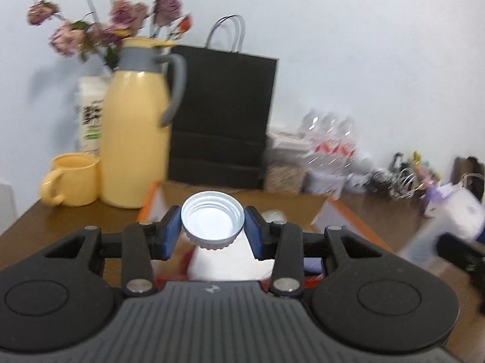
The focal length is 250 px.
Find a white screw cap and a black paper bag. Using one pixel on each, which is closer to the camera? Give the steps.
White screw cap: at (212, 220), depth: about 14.1 cm
Black paper bag: at (222, 121), depth: about 57.1 cm
Depths: 14.1 < 57.1
Closer: white screw cap
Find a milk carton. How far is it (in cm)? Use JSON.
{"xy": [90, 117], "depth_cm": 48.2}
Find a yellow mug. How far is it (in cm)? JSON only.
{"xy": [72, 179], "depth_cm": 39.7}
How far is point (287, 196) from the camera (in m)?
0.44
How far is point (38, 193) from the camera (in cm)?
69.1
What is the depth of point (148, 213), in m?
0.32
